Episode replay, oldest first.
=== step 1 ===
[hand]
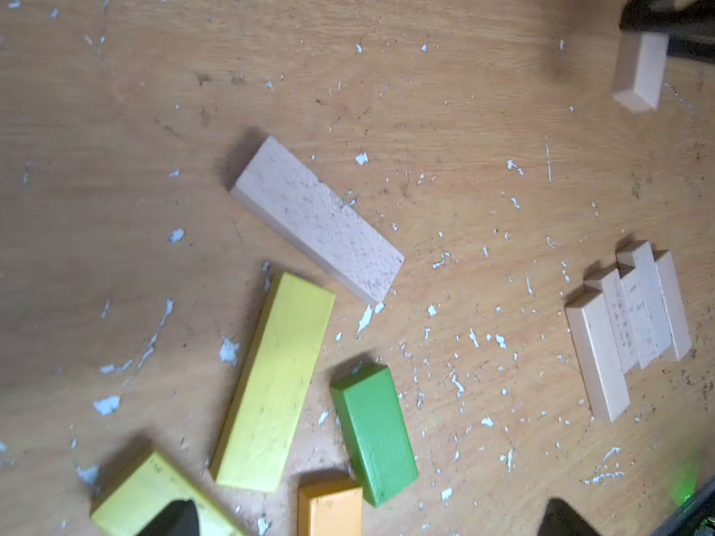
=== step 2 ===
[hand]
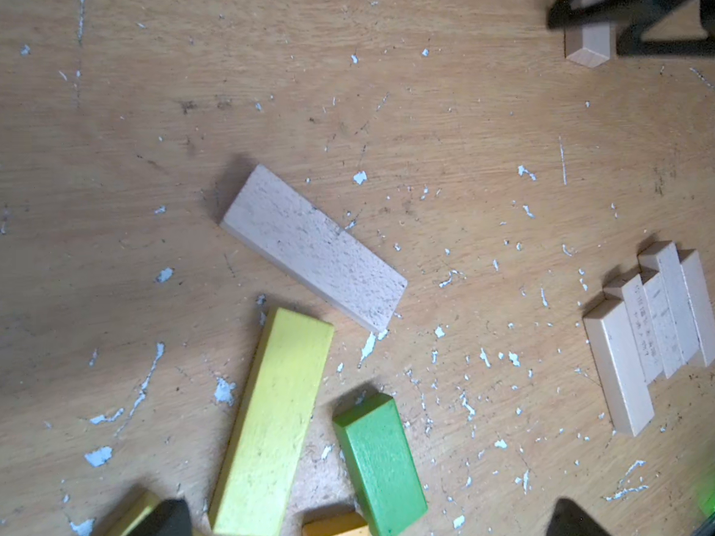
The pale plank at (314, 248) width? Approx. 1.2 inches
